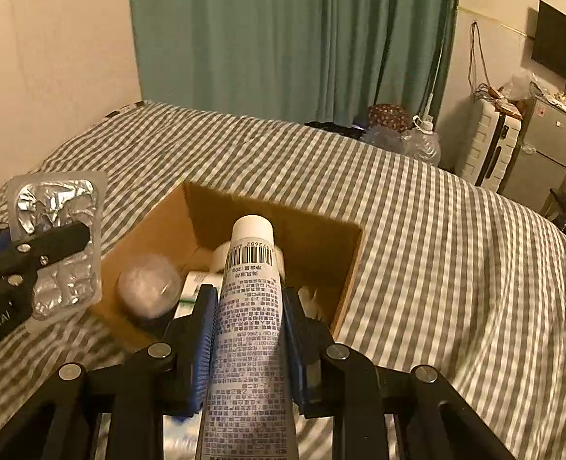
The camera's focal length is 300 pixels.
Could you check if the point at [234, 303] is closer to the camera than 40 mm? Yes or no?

no

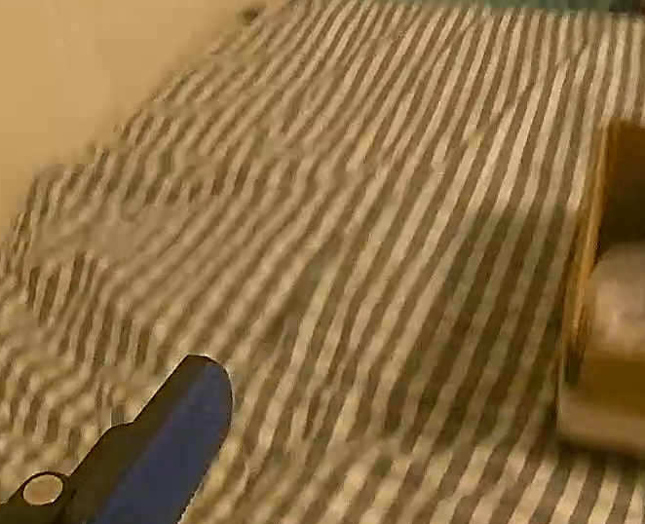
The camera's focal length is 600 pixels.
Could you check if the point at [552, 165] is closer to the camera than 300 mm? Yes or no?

no

